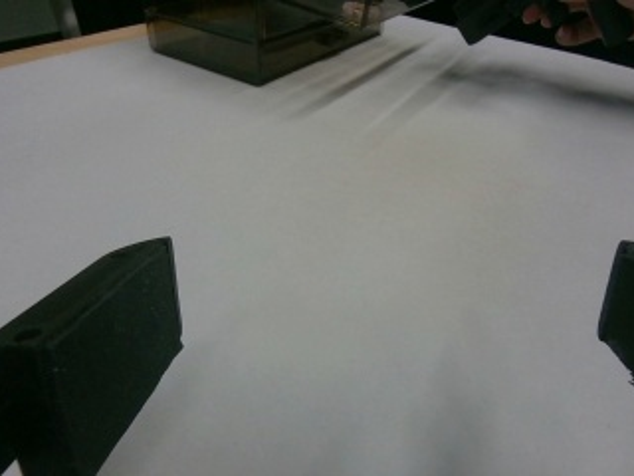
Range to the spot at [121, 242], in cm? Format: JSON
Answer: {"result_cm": 21.6}
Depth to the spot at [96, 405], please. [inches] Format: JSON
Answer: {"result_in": 2.7}
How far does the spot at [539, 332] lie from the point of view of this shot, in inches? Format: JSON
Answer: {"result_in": 7.2}
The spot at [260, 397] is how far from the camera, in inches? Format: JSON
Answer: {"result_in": 6.1}
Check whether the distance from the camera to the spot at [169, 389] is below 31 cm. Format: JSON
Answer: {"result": true}
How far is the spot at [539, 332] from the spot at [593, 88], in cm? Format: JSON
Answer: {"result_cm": 36.5}
